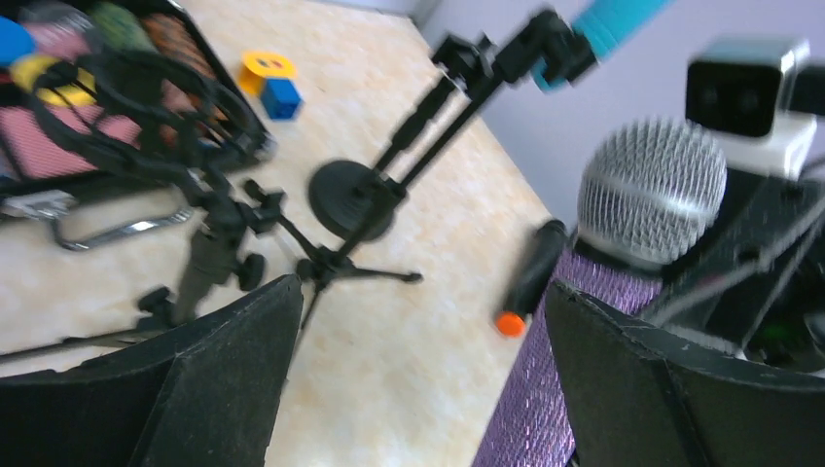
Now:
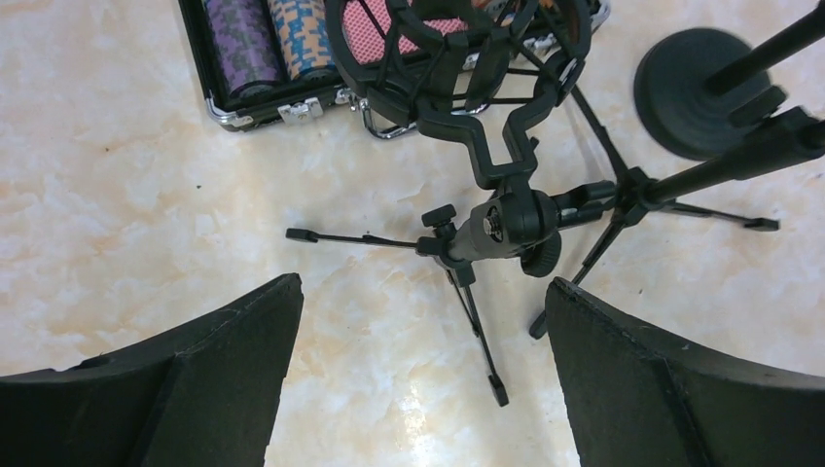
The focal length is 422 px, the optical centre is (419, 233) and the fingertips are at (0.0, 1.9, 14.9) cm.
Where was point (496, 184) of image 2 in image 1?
[207, 200]
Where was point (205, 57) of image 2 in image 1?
out of view
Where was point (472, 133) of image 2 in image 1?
[180, 175]
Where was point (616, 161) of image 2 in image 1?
[305, 244]
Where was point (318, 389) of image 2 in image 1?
out of view
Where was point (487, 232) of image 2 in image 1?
[205, 233]
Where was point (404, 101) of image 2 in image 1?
[120, 153]
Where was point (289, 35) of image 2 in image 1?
out of view
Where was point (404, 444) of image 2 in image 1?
out of view
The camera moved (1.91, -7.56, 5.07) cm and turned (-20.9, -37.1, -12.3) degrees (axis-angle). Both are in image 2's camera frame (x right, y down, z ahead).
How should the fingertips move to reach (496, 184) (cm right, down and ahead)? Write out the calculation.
Match in image 1: (207, 200)
Lens distortion: small
With the camera's turn undone = (207, 200) rotated by (20.9, 37.1, 12.3) degrees = (521, 23)
Disparity in y = 23 - 184 = -161 px
Pixels from centre = 23 - 233 = -210 px
Depth = (focal length · move down - pixels from centre · move ahead) / disparity = (422 · (-7.56) - (-210) · 5.07) / (-161) = (-3190.32 - (-1064.7)) / (-161) = -2125.62 / (-161) = 13.2 cm
Right of the camera = (x - centre x) · depth / focal length = (496 - 419) · 13.2 / 422 = 2.4 cm
Down from the camera = (y - centre y) · depth / focal length = (184 - 233) · 13.2 / 422 = -1.5 cm
From the fingertips = (right, down, depth) - fingertips = (2.4, -1.5, 13.2) - (0.0, 1.9, 14.9) = (2.4, -3.4, -1.7) cm
Between the fingers? no
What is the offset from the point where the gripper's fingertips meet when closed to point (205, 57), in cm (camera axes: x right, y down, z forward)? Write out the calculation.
Match in image 1: out of view, so can't triangulate
Depth ≈ 28.7 cm
Right of the camera ≈ -14.7 cm
Down from the camera ≈ -12.1 cm
From the fingertips = (right, down, depth) - fingertips = (-14.7, -12.1, 28.7) - (0.0, 1.9, 14.9) = (-14.7, -14.0, 13.8) cm
Between the fingers? no
